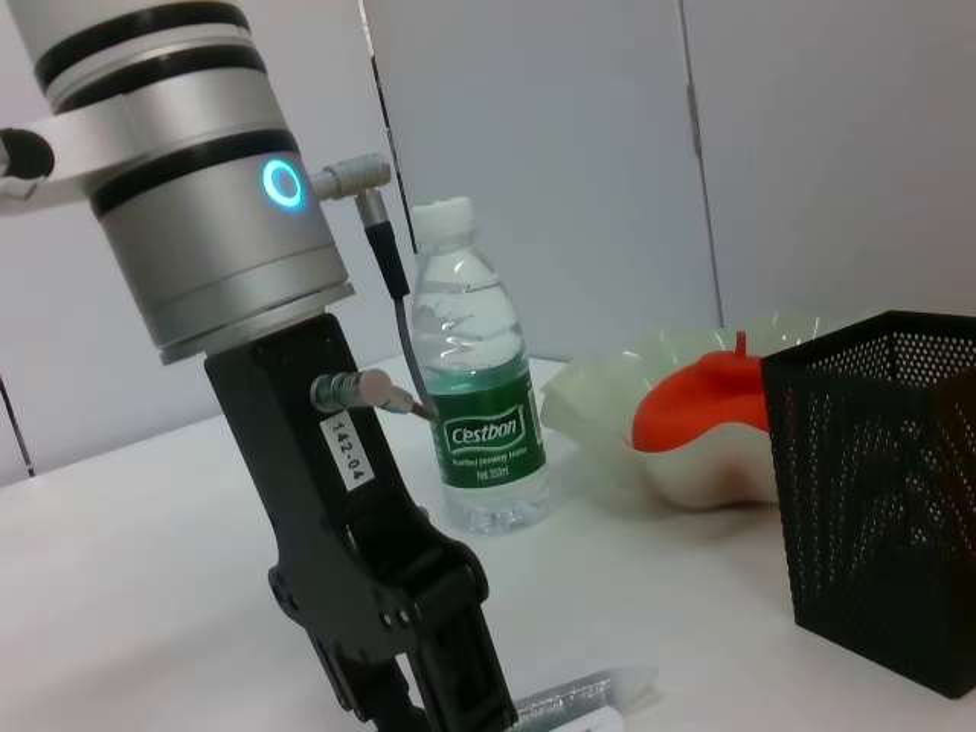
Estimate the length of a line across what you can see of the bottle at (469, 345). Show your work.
Physical span ≈ 17.8 cm
Edges: (440, 202), (508, 532)
Span in the image = sqrt((508 - 440)^2 + (532 - 202)^2) = 337 px
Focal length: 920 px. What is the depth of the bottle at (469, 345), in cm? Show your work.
Distance = focal length * physical span / span in the image = 920 * 17.8 / 337 = 48.6 cm
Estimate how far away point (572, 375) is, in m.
0.575
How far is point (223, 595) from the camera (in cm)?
49.3
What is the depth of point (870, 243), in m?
0.545
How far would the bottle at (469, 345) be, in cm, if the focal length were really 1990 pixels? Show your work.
Distance = focal length * physical span / span in the image = 1990 * 17.8 / 337 = 105.1 cm
